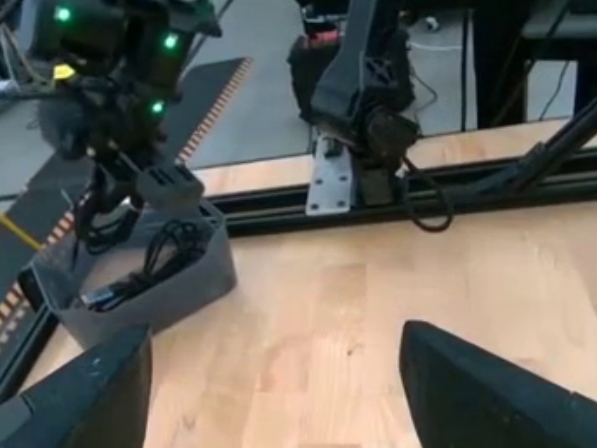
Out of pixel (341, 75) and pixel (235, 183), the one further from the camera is pixel (235, 183).
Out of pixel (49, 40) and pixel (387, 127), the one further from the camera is pixel (387, 127).
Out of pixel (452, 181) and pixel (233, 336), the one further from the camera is pixel (452, 181).
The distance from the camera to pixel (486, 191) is 62.6 cm.
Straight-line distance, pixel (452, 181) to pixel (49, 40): 45.5 cm.
